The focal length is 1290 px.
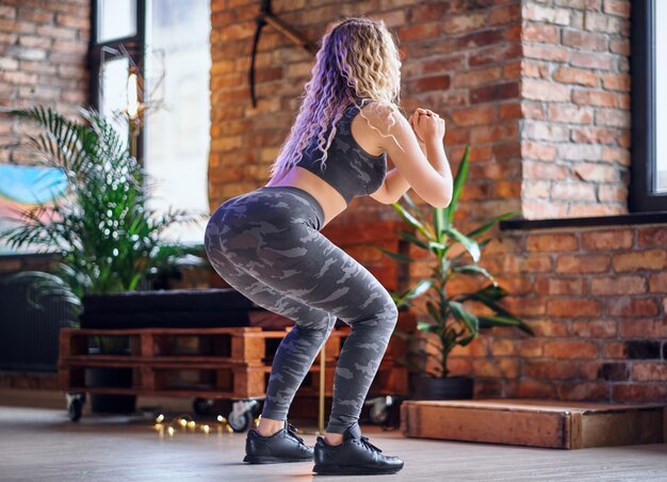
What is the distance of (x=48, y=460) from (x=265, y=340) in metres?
1.72

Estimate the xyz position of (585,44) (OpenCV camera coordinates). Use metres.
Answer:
(1.05, -0.82, 5.38)

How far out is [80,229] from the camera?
6.16m

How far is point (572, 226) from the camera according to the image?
16.5 feet

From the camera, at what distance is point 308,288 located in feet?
11.1

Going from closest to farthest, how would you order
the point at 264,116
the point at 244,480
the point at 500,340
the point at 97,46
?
the point at 244,480
the point at 500,340
the point at 264,116
the point at 97,46

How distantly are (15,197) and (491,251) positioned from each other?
11.9 ft

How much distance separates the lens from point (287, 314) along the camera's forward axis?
366 centimetres

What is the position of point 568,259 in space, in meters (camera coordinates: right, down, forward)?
(0.92, 0.07, 5.05)

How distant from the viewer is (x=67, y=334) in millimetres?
5949

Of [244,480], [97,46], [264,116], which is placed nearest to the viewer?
[244,480]

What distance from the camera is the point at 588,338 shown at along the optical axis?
4.99 metres

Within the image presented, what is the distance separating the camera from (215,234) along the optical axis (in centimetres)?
344

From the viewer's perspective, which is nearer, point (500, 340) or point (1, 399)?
point (500, 340)

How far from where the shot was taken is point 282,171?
11.7ft

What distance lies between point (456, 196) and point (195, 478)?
2005 mm

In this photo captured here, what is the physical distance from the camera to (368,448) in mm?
3504

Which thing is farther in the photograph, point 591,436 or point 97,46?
point 97,46

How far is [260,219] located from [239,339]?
6.01 ft

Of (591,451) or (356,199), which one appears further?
(356,199)

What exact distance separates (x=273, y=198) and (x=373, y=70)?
0.45 metres

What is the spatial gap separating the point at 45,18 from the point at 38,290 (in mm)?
1740

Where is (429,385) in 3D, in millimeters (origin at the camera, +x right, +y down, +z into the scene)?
(381, 570, 5098)
